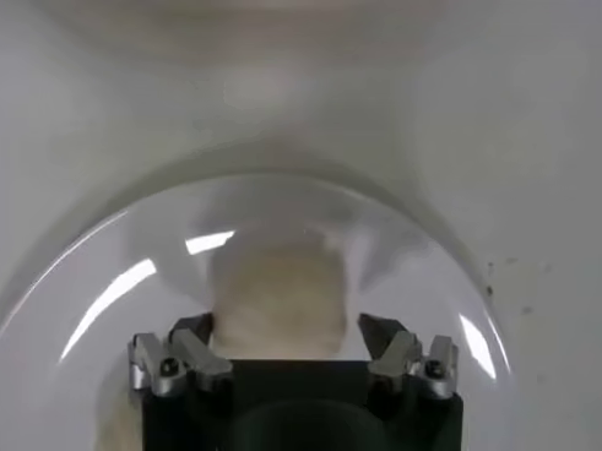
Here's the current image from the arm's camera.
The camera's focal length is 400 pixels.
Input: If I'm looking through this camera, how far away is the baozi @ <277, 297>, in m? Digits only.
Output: 0.237
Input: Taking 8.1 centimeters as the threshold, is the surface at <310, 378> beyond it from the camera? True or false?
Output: True
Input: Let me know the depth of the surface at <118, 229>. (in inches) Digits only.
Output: 8.4
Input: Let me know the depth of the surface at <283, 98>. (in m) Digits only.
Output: 0.250
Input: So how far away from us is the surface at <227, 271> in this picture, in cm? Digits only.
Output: 23.1
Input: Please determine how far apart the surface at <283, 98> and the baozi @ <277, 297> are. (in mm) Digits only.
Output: 122
